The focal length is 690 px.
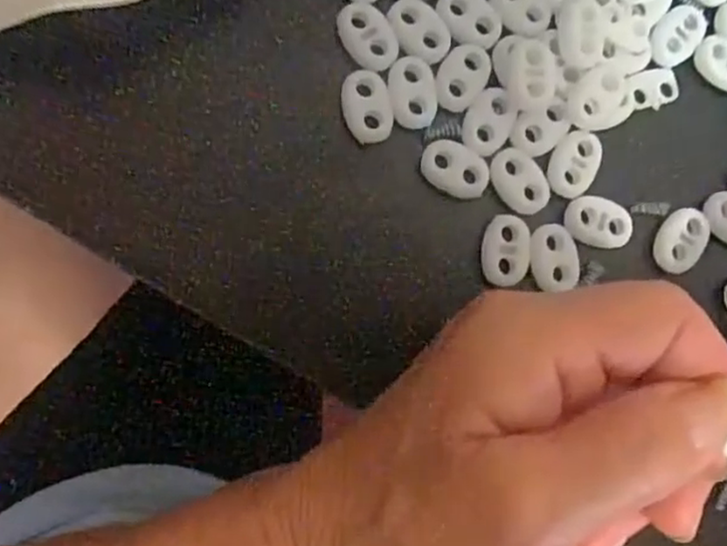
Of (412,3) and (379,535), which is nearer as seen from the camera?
(379,535)

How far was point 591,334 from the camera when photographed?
155 mm

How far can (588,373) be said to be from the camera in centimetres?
15.4

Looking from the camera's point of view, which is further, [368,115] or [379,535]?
[368,115]

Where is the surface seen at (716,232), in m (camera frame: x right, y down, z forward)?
(0.119, -0.014, 0.234)

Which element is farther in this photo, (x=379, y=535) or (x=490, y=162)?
(x=490, y=162)

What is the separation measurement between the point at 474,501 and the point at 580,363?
0.038 metres

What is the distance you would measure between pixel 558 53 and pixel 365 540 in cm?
16.1

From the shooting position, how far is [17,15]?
0.189 m

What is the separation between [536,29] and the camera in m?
0.228

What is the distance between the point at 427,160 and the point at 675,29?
0.099 metres

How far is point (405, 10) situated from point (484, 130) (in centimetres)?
4.6

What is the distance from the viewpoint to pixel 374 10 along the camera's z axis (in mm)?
219

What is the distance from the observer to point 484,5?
226mm

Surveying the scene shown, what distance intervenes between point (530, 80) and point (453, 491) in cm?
13.3

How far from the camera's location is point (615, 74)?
22.3 centimetres

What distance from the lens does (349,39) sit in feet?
0.715

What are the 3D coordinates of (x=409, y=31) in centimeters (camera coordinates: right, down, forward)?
(1.5, -7.7, 22.1)

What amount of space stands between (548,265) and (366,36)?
0.093m

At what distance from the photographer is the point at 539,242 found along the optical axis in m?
0.223

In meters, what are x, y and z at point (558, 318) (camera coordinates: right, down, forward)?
(0.044, 0.010, 0.156)
